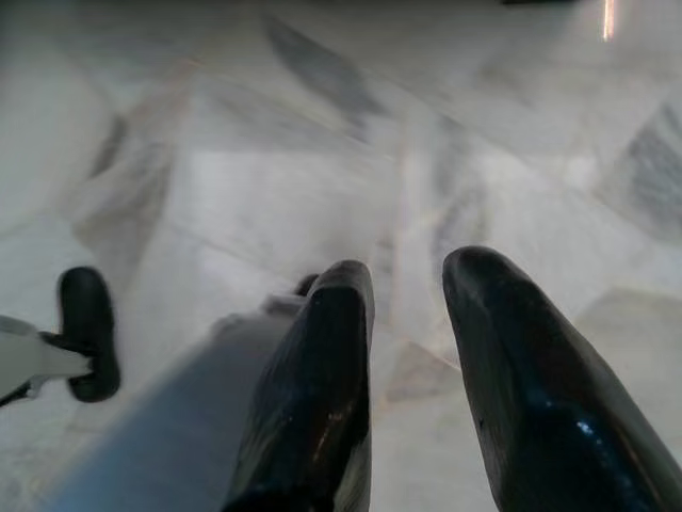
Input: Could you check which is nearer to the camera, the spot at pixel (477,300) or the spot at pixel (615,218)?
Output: spot at pixel (477,300)
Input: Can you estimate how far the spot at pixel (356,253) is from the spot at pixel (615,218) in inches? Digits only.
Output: 15.5
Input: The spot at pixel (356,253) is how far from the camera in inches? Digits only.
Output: 24.8
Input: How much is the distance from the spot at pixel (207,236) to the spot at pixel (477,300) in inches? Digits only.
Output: 23.5
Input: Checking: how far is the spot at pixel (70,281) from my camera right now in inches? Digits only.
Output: 24.4
